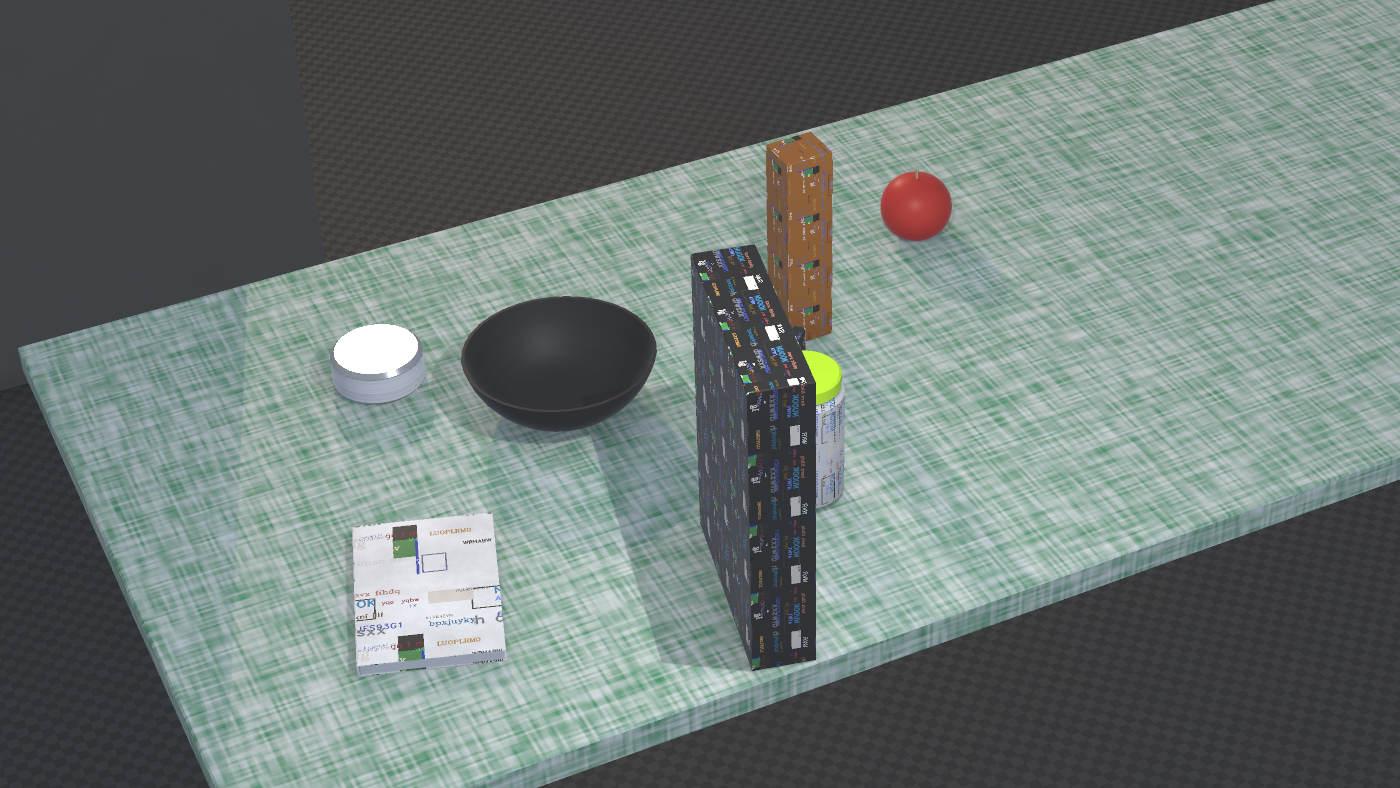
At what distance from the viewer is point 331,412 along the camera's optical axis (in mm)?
2314

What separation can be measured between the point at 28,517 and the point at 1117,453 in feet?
5.499

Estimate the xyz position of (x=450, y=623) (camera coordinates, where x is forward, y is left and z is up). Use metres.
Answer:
(2.065, 0.202, -0.186)

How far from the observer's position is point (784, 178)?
2.268 metres

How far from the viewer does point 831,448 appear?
7.045 ft

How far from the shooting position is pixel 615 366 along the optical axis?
7.658ft

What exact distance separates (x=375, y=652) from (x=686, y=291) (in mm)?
569

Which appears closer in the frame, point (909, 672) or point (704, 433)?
point (704, 433)

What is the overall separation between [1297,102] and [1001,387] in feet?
1.989

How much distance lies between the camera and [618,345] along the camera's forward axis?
233.8 centimetres

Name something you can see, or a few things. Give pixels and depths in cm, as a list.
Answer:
- can [377, 364]: 231.2 cm
- bowl [559, 361]: 235.2 cm

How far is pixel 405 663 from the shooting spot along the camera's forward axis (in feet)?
6.679

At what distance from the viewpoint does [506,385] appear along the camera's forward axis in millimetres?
2322

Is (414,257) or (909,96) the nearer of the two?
(414,257)

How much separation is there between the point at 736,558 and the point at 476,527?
0.858 feet

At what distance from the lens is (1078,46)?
426.1 cm

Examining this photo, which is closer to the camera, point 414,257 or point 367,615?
point 367,615

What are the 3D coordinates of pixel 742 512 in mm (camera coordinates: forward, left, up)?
(1957, -33, -91)
